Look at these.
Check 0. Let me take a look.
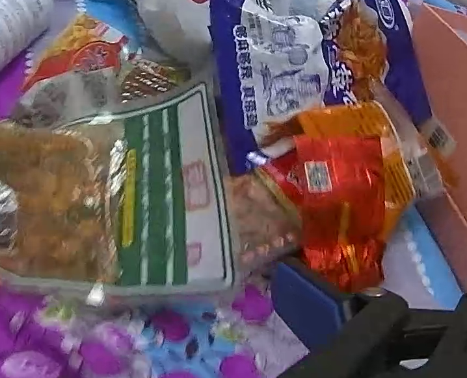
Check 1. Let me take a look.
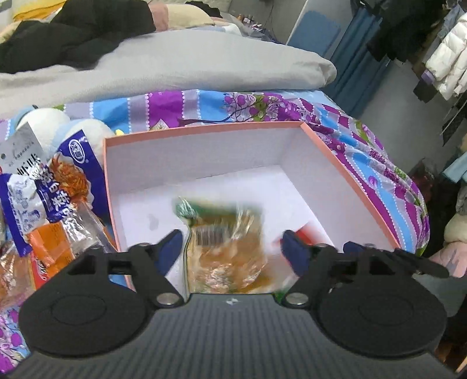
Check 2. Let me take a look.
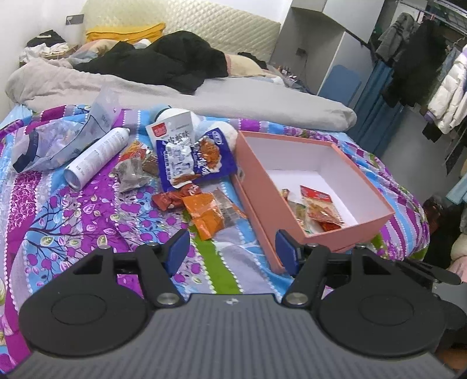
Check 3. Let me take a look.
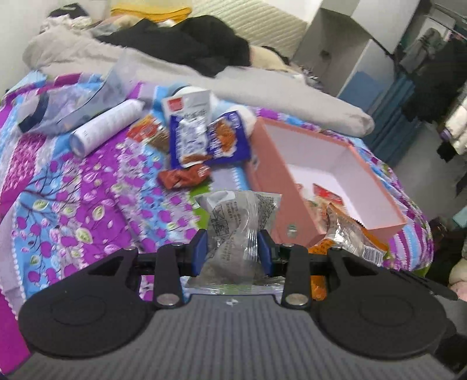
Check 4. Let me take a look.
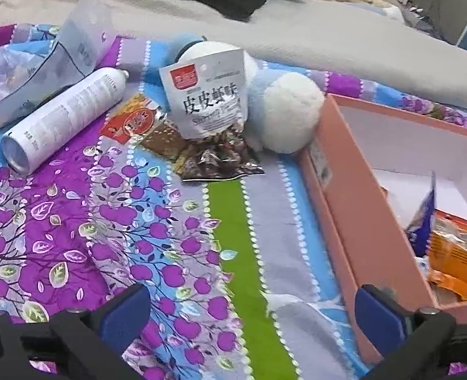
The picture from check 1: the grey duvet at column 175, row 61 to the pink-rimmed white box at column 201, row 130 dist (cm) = 34.0
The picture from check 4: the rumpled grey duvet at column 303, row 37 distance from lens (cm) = 72.0
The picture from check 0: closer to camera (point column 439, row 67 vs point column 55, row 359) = point column 55, row 359
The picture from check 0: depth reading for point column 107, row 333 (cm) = 20.2
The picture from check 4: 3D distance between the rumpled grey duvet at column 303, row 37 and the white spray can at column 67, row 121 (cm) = 52.0
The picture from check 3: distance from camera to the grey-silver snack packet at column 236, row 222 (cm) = 15.0
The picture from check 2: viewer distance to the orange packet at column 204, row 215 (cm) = 40.8
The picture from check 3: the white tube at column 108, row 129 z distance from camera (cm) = 39.5
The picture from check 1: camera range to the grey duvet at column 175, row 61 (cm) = 49.5
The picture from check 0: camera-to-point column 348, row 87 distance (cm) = 33.2
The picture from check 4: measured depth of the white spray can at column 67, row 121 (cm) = 41.6
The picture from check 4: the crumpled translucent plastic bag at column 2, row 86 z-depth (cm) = 42.3
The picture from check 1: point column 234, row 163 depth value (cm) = 38.5
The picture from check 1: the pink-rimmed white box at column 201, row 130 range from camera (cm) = 28.8
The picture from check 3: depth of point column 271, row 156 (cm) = 40.6
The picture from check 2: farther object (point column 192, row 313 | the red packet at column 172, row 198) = red packet at column 172, row 198
